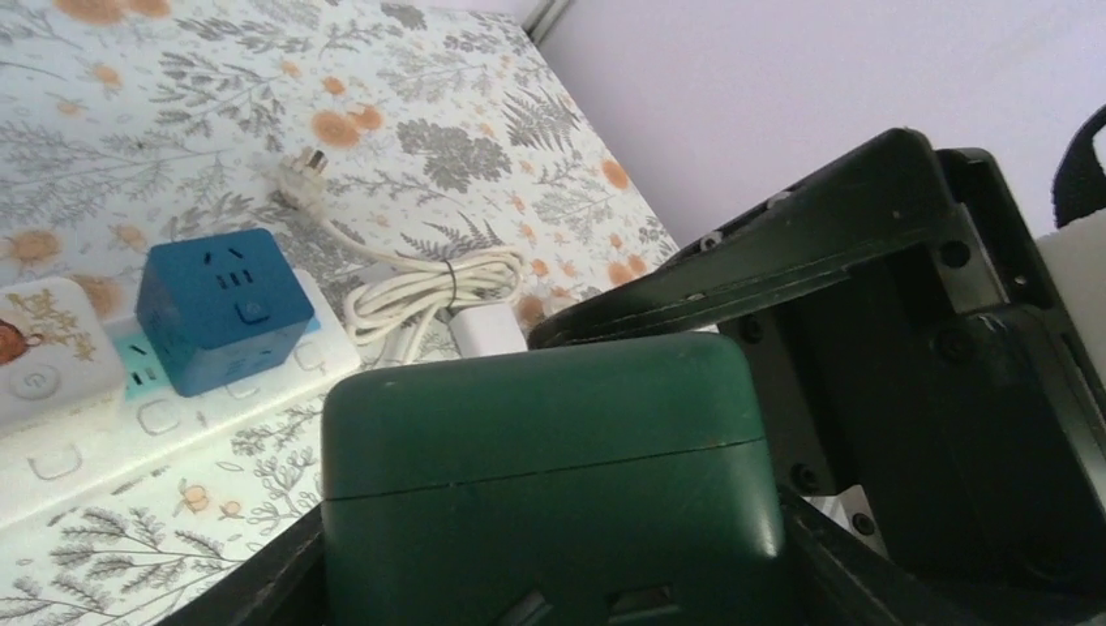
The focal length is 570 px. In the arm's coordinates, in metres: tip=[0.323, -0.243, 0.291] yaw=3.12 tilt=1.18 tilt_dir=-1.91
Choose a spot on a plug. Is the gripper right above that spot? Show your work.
Plug: pixel (301, 183)
Where the gripper would land: (566, 515)
Gap right in the image ≈ -0.050 m
Gap up in the image ≈ 0.290 m
Image right, in the arm's axes = (cos(yaw), sin(yaw)) = (cos(3.12), sin(3.12)) = (-1.000, 0.022)
Image up, in the arm's axes = (-sin(yaw), cos(yaw)) = (-0.022, -1.000)
Move = gap right × image right + gap up × image up = -0.050 × (-1.000, 0.022) + 0.290 × (-0.022, -1.000) = (0.044, -0.291) m
Goal = tip + move = (0.323, -0.243) + (0.044, -0.291) = (0.367, -0.534) m
Distance to move = √(0.044² + (-0.291)²) = 0.294 m
Lined up (within 0.02 m)? 0.294 ≥ 0.02, so no
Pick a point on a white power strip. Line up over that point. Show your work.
White power strip: pixel (163, 423)
Where the gripper would land: (566, 515)
Gap right in the image ≈ -0.069 m
Gap up in the image ≈ 0.094 m
Image right, in the arm's axes = (cos(yaw), sin(yaw)) = (cos(3.12), sin(3.12)) = (-1.000, 0.022)
Image up, in the arm's axes = (-sin(yaw), cos(yaw)) = (-0.022, -1.000)
Move = gap right × image right + gap up × image up = -0.069 × (-1.000, 0.022) + 0.094 × (-0.022, -1.000) = (0.067, -0.096) m
Goal = tip + move = (0.323, -0.243) + (0.067, -0.096) = (0.390, -0.339) m
Distance to move = √(0.067² + (-0.096)²) = 0.117 m
Lined up before moving (within 0.02 m)? 0.117 ≥ 0.02, so no
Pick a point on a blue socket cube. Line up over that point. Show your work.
Blue socket cube: pixel (224, 313)
Where the gripper would land: (566, 515)
Gap right in the image ≈ -0.062 m
Gap up in the image ≈ 0.130 m
Image right, in the arm's axes = (cos(yaw), sin(yaw)) = (cos(3.12), sin(3.12)) = (-1.000, 0.022)
Image up, in the arm's axes = (-sin(yaw), cos(yaw)) = (-0.022, -1.000)
Move = gap right × image right + gap up × image up = -0.062 × (-1.000, 0.022) + 0.130 × (-0.022, -1.000) = (0.059, -0.131) m
Goal = tip + move = (0.323, -0.243) + (0.059, -0.131) = (0.382, -0.374) m
Distance to move = √(0.059² + (-0.131)²) = 0.144 m
Lined up before moving (within 0.02 m)? 0.144 ≥ 0.02, so no
